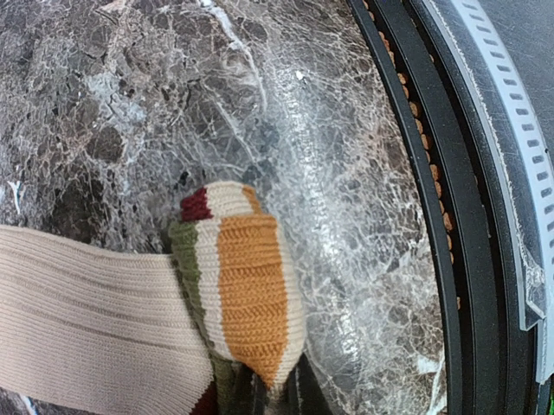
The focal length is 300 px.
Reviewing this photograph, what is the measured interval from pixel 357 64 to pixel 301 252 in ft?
0.30

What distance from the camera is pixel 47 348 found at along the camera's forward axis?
7.9 centimetres

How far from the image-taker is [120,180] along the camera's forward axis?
107 millimetres

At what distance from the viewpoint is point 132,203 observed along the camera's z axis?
0.11 m

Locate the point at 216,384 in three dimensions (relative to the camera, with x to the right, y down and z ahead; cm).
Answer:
(-1.8, 5.9, 8.7)

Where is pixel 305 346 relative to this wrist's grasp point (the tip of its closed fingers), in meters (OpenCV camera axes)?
(0.012, -0.001, 0.014)

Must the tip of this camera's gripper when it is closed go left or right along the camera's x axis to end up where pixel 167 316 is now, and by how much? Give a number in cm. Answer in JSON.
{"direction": "left", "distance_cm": 3.6}

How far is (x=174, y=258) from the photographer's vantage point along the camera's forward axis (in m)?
0.09

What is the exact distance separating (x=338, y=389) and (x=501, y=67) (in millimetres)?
217

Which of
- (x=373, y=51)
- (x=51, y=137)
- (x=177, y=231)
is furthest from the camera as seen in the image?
(x=373, y=51)

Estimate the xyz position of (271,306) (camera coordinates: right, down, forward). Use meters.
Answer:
(0.000, 0.026, 0.076)

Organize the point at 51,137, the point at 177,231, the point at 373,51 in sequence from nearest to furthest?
the point at 177,231 < the point at 51,137 < the point at 373,51

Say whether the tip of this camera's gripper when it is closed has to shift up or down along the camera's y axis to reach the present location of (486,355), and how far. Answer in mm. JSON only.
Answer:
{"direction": "down", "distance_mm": 24}

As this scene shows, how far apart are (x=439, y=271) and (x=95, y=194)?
0.495 feet

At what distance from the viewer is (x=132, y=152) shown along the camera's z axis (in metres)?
0.11

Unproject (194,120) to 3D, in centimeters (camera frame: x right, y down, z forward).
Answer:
(-3.0, -3.6, 11.4)

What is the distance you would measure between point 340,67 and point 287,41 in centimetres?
2.8

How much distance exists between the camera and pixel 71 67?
110mm

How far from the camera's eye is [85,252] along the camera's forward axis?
0.09 meters

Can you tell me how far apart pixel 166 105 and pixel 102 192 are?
0.145ft

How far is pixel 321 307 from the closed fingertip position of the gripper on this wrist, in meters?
0.03

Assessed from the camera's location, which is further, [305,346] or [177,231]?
[305,346]

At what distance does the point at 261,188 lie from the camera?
11.3cm

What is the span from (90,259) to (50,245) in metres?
0.02

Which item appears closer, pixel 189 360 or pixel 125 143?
pixel 189 360

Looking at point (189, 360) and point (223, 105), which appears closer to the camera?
point (189, 360)

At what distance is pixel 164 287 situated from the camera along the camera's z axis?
8.9cm
